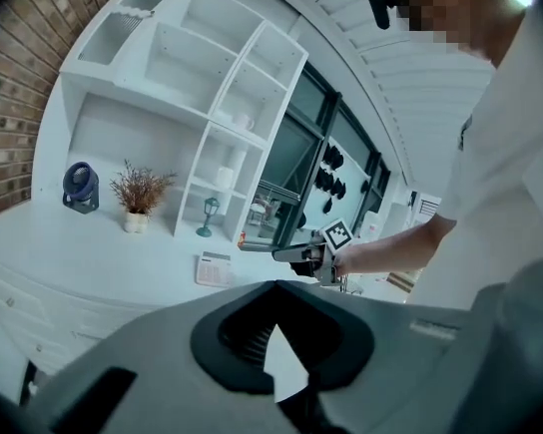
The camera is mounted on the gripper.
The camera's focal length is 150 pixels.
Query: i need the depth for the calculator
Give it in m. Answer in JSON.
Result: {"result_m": 0.47}
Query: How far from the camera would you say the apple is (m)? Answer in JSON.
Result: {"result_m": null}
